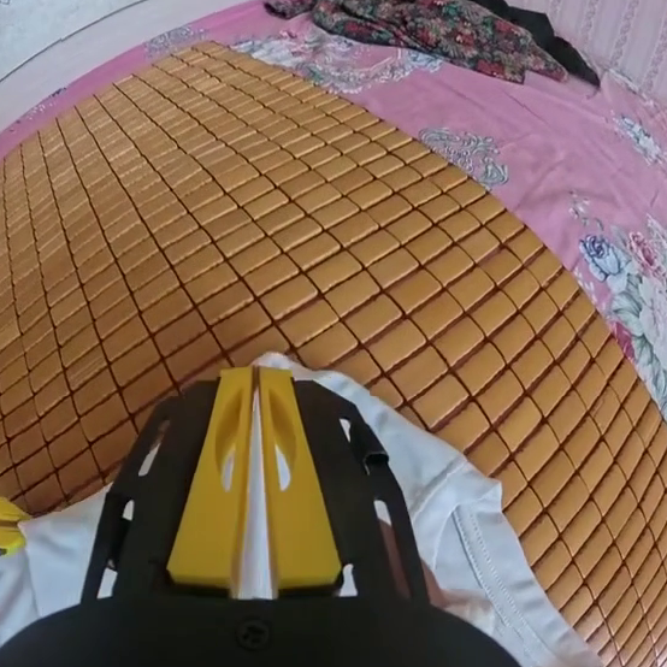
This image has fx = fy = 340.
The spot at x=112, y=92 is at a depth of 378 mm.
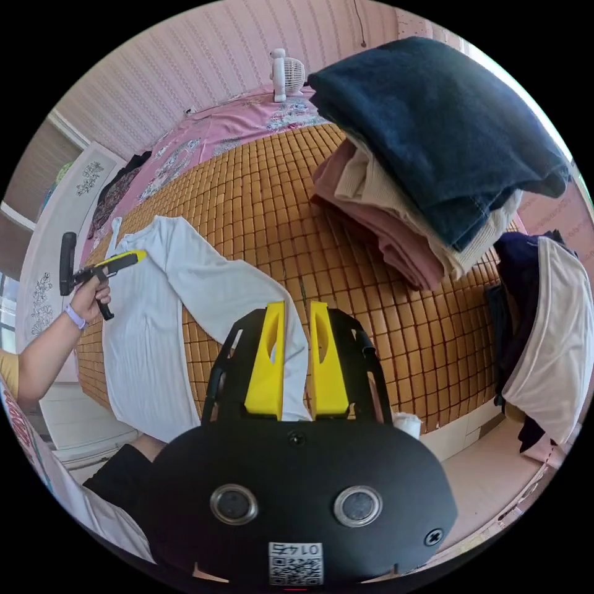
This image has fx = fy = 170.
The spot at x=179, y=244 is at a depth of 336 mm.
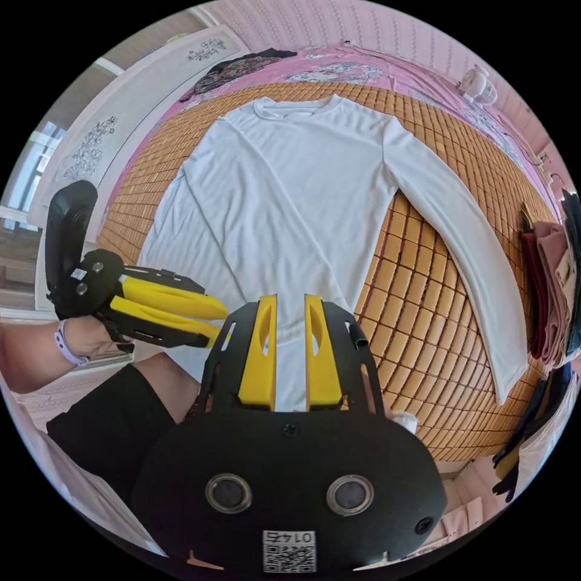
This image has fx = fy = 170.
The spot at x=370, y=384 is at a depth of 62 mm.
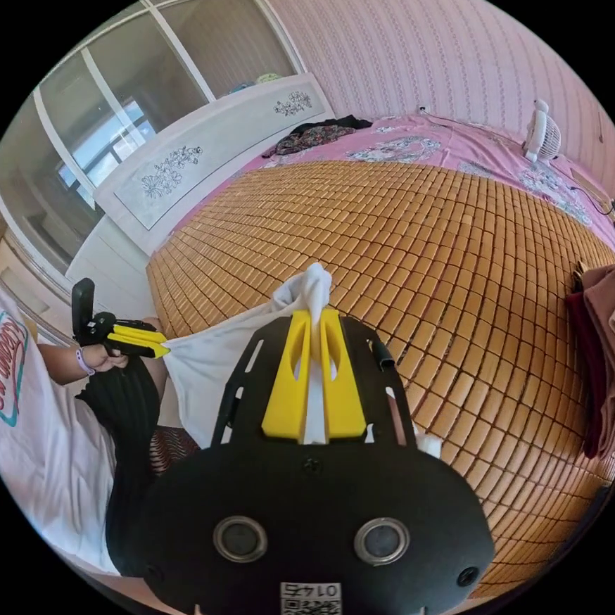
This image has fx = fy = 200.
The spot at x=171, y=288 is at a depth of 514 mm.
